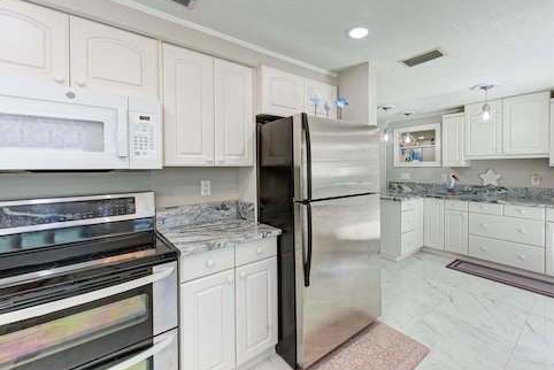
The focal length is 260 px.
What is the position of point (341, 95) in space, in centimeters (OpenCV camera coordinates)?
(67, -90, 248)

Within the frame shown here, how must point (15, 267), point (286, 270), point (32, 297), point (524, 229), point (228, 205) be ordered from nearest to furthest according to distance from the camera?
1. point (32, 297)
2. point (15, 267)
3. point (286, 270)
4. point (228, 205)
5. point (524, 229)

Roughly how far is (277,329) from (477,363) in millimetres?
1419

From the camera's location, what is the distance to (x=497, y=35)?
159 centimetres

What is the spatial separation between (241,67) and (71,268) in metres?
1.60

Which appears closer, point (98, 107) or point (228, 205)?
point (98, 107)

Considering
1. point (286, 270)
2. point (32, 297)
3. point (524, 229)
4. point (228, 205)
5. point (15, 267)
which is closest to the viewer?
point (32, 297)

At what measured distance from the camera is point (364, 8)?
1.43m

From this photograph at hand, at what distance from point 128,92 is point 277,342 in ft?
6.36

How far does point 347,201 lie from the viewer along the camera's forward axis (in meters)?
1.90

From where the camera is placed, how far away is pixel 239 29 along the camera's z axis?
1.78 meters

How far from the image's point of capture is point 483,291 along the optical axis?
263 cm

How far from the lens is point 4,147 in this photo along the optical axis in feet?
4.37

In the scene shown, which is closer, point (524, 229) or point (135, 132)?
point (135, 132)

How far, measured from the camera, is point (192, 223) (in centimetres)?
220

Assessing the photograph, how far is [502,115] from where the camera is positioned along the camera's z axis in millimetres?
3078

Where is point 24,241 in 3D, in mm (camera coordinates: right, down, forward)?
(-1292, 285, 1593)

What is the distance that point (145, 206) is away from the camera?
6.26 ft

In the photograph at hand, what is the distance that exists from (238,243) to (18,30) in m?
1.53

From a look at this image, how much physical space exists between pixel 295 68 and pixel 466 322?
2.71m

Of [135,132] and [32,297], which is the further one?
[135,132]

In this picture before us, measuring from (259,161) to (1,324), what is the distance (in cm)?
150

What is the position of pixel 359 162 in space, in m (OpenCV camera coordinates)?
(0.66, -0.18, 1.96)
